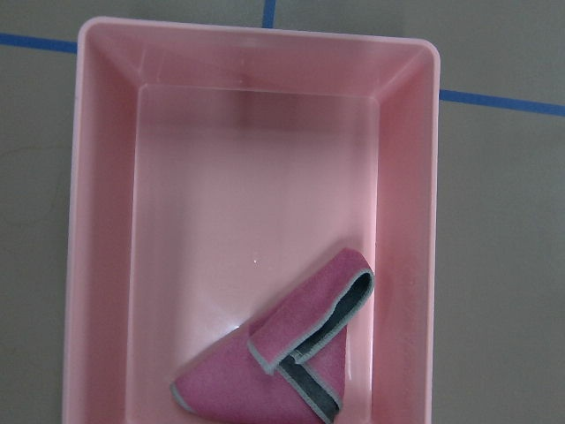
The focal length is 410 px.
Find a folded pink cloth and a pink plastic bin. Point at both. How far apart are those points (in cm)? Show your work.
Folded pink cloth: at (282, 362), depth ≈ 35.8 cm
Pink plastic bin: at (101, 221), depth ≈ 30.7 cm
Gap across the image ≈ 18.5 cm
Depth gap = 35.8 - 30.7 = 5.1 cm
Total distance = sqrt(gap across the image^2 + depth gap^2) = sqrt(18.5^2 + 5.1^2) = 19.2 cm
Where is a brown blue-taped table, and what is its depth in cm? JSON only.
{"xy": [494, 221], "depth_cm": 39.2}
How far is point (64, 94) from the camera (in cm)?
36.7
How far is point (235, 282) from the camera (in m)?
0.371
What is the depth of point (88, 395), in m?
0.291
